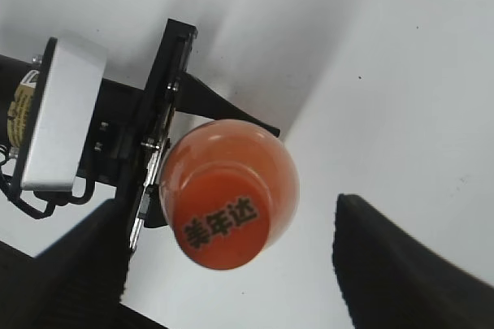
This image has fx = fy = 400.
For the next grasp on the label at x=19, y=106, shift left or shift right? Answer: The label at x=19, y=106? left.
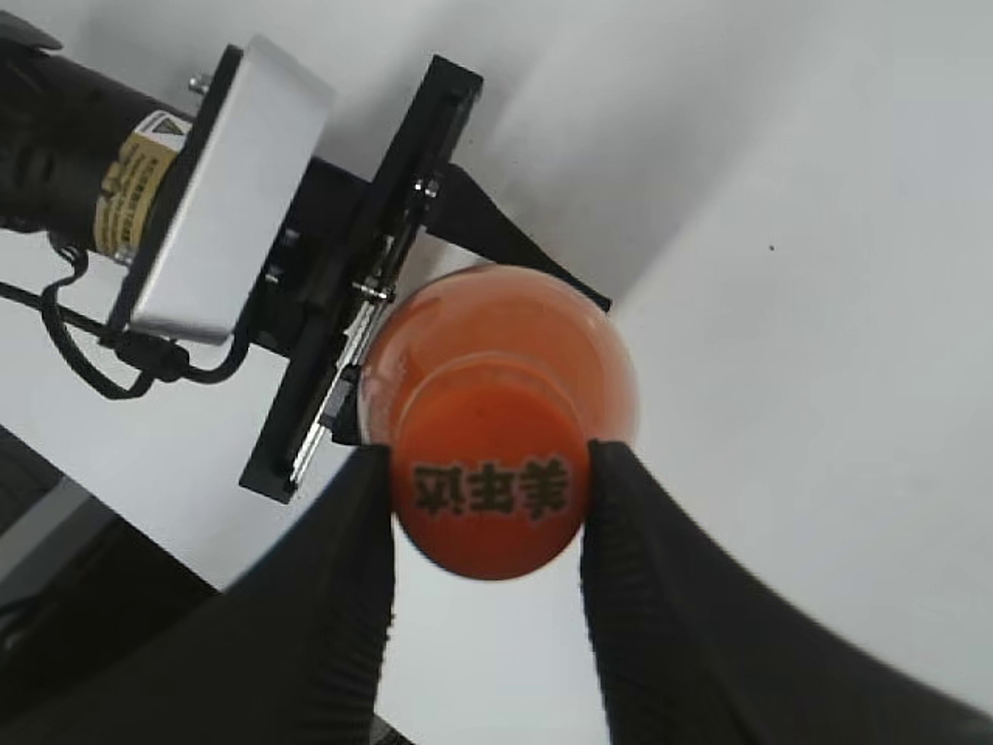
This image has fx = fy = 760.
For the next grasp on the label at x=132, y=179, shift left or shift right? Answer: The label at x=132, y=179? left.
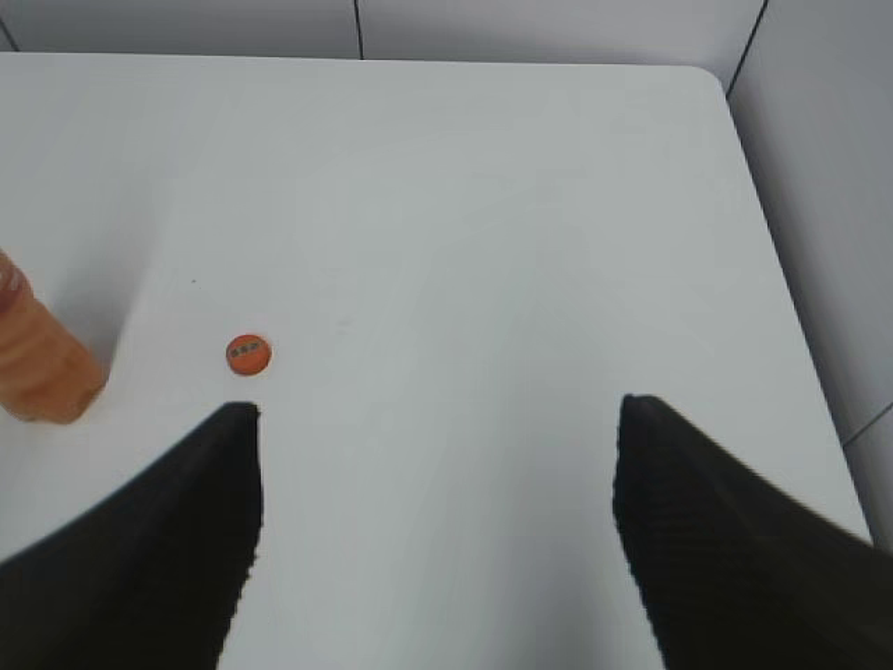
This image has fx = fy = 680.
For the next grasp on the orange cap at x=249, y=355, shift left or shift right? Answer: The orange cap at x=249, y=355? left.
